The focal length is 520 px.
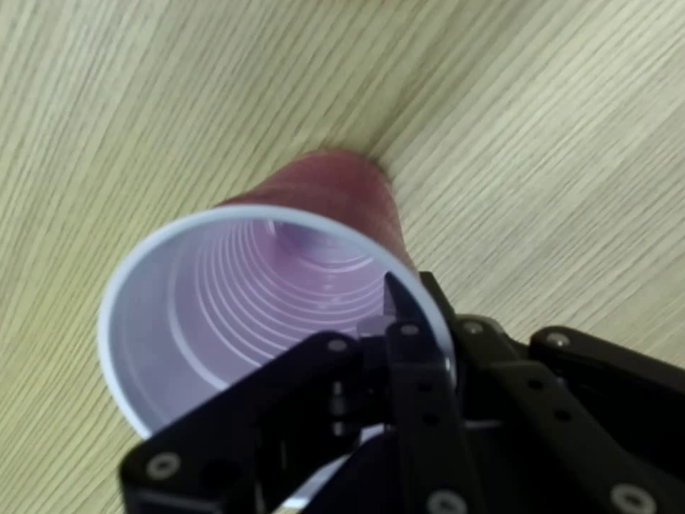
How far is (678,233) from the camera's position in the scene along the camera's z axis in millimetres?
240

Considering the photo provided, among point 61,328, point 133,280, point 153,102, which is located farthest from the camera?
point 61,328

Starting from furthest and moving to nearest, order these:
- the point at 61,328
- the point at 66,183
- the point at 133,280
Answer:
1. the point at 61,328
2. the point at 66,183
3. the point at 133,280

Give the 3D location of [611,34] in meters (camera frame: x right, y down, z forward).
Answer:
(0.103, -0.085, 0.204)

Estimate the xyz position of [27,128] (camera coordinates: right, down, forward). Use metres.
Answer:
(-0.146, -0.059, 0.234)

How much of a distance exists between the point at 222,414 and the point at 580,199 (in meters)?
0.20

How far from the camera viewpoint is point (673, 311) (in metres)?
0.26

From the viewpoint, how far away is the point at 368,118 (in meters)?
0.22

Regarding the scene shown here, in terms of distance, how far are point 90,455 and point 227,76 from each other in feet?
0.86

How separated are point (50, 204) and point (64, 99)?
0.06m

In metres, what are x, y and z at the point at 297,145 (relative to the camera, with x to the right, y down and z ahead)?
(-0.020, -0.050, 0.231)

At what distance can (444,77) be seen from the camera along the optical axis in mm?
214

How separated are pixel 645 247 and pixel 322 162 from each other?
155mm

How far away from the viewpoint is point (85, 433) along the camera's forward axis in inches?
12.73

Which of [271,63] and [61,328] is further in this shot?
[61,328]

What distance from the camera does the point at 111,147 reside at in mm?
236

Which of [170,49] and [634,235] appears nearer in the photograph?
[170,49]

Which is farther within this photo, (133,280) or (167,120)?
(167,120)

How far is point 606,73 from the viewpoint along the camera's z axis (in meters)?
0.21

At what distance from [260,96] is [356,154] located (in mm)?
49

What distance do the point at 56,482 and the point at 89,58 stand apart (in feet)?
0.94

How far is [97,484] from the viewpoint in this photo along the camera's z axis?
1.131 feet

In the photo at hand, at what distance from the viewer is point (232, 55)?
0.705 ft
